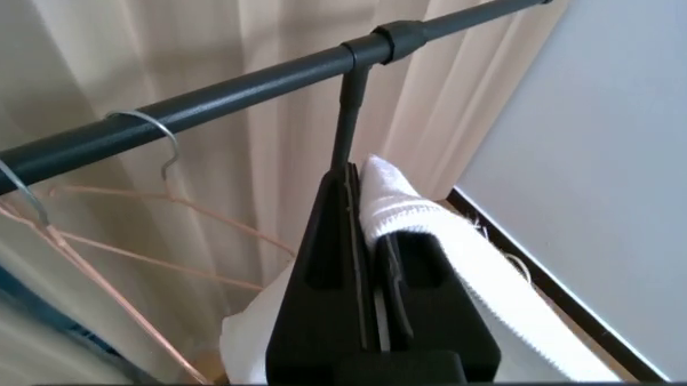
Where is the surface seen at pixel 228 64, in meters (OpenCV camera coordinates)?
(-0.154, -0.172, 0.492)

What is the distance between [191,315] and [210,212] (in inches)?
15.30

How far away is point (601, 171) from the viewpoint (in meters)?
1.187

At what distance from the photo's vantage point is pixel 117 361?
0.872 m

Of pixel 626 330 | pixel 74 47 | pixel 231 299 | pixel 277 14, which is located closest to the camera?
pixel 74 47

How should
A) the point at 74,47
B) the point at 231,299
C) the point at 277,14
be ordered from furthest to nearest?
1. the point at 231,299
2. the point at 277,14
3. the point at 74,47

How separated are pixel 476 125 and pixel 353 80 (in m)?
1.149

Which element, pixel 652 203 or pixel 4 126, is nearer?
pixel 4 126

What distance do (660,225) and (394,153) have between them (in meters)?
0.823

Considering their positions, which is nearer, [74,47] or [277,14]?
[74,47]

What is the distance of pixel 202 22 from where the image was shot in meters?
0.437

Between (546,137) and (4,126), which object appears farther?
(546,137)

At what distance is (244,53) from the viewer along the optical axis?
0.484 m

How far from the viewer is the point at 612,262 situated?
4.264 ft

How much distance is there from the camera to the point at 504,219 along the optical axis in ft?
5.218

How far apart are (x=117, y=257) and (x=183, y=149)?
0.251 m

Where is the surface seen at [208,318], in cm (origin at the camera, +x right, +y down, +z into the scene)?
(-36.3, 33.6, 99.3)

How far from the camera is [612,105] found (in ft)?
3.545

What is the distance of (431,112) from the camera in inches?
41.10

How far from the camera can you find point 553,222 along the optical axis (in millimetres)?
1408

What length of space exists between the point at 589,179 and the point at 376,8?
1.007 metres

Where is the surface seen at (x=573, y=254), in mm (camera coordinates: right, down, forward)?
(852, 227, 1407)

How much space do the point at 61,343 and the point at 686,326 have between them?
168.8cm
